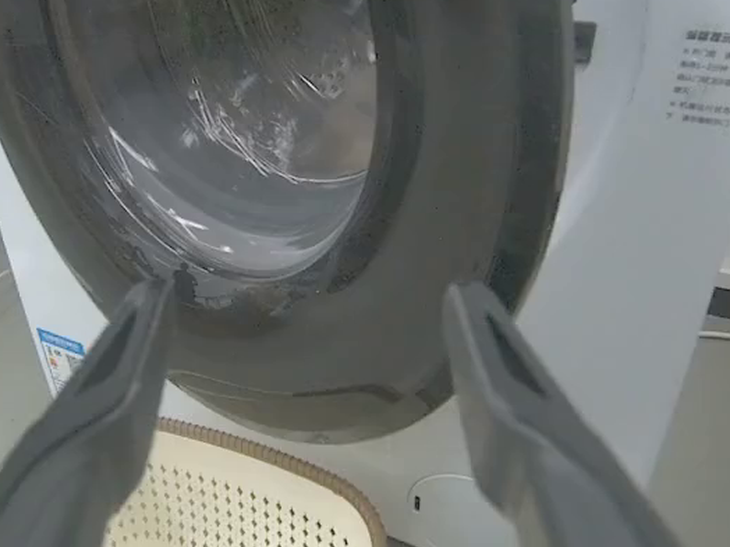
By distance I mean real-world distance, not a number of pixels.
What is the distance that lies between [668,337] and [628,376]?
0.127ft

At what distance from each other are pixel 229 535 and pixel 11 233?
0.363 meters

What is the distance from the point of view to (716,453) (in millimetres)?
782

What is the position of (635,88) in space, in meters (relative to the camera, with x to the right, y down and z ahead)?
(0.139, -0.096, 0.367)

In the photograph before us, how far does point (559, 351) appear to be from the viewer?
462 mm

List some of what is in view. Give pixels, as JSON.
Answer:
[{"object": "door", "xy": [237, 48]}]

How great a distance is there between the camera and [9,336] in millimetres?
941

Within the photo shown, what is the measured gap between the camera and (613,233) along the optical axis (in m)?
0.409

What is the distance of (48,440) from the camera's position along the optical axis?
77 millimetres

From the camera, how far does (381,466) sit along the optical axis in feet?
1.945

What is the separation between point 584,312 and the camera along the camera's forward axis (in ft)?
1.453

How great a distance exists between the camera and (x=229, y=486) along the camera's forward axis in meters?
0.589

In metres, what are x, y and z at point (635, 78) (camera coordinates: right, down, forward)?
(0.140, -0.102, 0.369)

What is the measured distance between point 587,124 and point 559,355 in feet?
0.499

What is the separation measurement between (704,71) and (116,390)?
1.148 ft

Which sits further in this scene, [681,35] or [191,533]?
[191,533]
